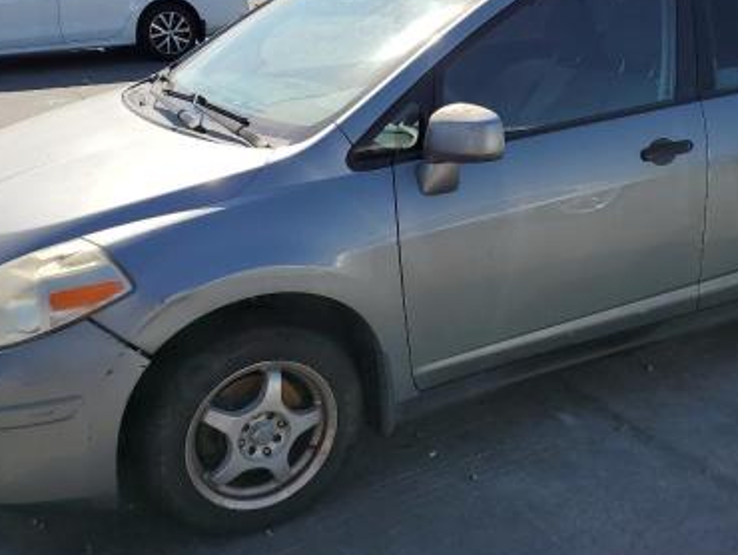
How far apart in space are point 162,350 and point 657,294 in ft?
6.11

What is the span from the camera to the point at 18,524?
3.38m

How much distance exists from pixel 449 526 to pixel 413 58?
4.91 feet

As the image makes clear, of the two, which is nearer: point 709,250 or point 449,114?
point 449,114

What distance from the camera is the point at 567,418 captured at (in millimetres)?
3947

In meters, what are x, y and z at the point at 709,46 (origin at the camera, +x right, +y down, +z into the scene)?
(1.27, -0.86, 3.77)

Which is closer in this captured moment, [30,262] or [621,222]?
[30,262]

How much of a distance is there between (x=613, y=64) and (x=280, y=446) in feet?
5.76

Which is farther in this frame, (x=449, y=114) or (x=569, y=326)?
(x=569, y=326)

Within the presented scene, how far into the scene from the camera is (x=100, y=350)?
282cm

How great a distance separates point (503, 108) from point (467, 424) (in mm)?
1241

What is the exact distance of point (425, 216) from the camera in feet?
10.5

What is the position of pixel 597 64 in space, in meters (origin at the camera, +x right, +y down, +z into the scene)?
(0.81, -0.75, 3.59)

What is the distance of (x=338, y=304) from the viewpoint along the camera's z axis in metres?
3.17

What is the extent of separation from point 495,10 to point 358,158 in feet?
2.35

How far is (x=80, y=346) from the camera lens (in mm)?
2810

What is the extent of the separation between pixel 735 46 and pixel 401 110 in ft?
4.86

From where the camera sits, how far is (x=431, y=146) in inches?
122

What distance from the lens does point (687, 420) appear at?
12.9ft

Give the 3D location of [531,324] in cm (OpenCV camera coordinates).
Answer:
(56, 16, 355)

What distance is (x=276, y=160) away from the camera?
3112 mm
